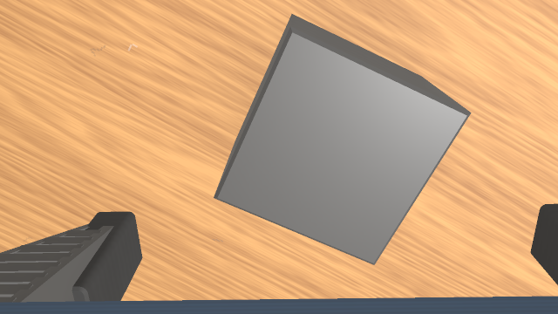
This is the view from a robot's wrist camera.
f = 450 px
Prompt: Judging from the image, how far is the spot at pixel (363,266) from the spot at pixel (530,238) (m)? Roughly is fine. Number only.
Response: 0.06

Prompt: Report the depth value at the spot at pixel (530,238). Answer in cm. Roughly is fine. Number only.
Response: 17

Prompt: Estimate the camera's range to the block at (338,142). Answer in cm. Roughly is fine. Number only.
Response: 11

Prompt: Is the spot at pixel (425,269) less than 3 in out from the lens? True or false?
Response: false

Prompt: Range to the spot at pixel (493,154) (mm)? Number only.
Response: 160

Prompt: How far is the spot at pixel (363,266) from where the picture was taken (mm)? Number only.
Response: 178

